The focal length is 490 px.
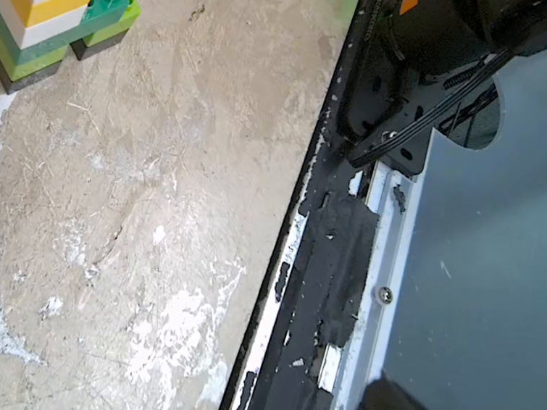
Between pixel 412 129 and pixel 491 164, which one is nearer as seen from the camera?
pixel 412 129

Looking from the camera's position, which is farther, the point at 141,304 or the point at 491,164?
the point at 491,164

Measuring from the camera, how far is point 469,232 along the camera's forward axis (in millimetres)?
426

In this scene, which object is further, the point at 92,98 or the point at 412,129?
the point at 412,129

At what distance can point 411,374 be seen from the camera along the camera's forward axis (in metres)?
0.366

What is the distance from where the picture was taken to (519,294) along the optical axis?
443mm

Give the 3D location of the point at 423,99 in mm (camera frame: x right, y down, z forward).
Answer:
(107, -77, 409)

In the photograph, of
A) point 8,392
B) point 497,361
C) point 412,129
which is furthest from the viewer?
point 497,361

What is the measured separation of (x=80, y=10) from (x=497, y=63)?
275 mm

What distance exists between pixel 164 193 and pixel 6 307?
0.107 m

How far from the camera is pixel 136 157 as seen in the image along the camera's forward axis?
280 millimetres

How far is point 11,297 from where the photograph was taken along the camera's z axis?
9.03 inches

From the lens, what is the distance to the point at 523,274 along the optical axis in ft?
1.477

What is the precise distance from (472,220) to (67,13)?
1.124 ft

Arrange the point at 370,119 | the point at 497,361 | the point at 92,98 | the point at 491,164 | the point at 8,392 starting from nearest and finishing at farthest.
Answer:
the point at 8,392 → the point at 92,98 → the point at 370,119 → the point at 497,361 → the point at 491,164

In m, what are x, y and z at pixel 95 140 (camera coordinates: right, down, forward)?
(-0.102, -0.034, 0.266)

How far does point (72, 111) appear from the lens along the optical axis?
26.0cm

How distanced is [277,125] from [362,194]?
0.080 m

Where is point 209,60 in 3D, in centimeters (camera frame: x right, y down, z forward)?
(-4.2, -9.0, 32.1)

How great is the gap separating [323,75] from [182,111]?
4.81 inches

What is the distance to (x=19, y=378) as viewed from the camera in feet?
0.747

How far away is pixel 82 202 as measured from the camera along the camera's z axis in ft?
0.844

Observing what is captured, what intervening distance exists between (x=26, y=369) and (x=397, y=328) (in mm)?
239
